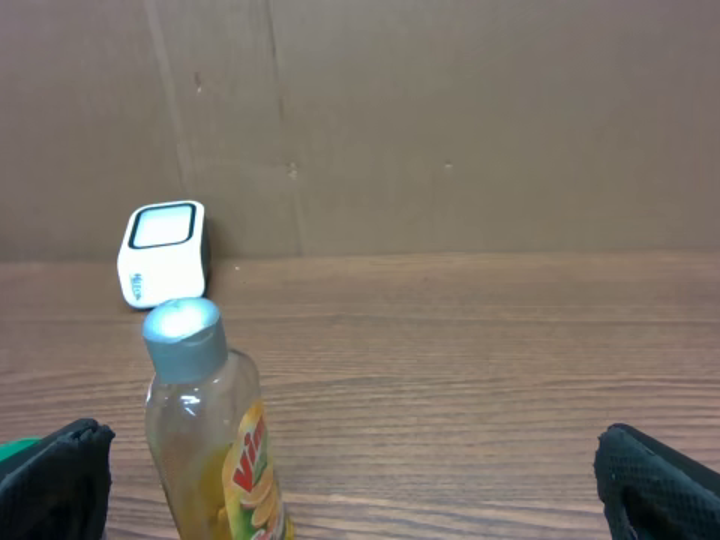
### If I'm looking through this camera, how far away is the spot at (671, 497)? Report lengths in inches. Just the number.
2.9

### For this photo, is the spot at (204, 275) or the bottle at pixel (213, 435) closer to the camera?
bottle at pixel (213, 435)

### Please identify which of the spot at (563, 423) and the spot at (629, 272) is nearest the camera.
spot at (563, 423)

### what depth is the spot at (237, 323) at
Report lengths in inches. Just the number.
20.2

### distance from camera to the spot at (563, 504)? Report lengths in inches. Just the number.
11.3

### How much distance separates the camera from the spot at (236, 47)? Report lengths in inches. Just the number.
21.9

